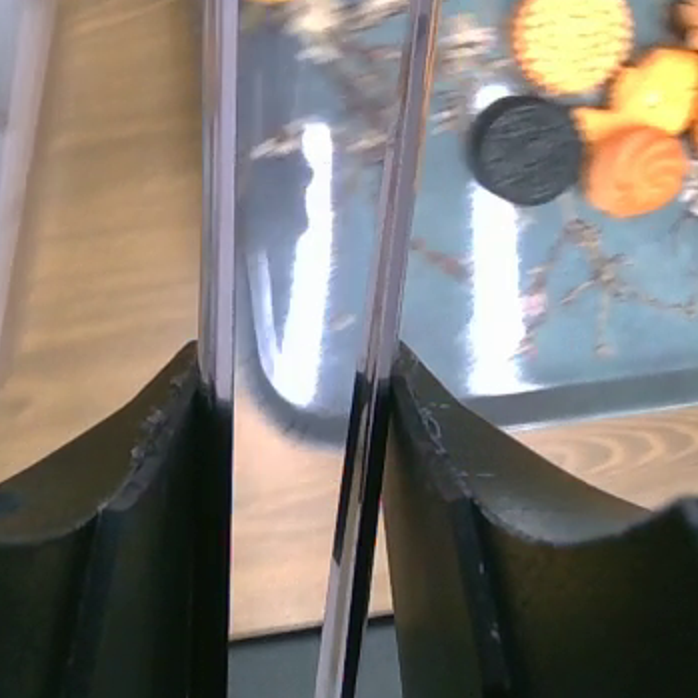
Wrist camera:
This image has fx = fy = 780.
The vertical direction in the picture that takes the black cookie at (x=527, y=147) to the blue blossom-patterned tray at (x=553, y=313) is down.
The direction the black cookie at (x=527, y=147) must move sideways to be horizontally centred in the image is left.
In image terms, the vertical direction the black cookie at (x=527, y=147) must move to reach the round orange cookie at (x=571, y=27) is up.
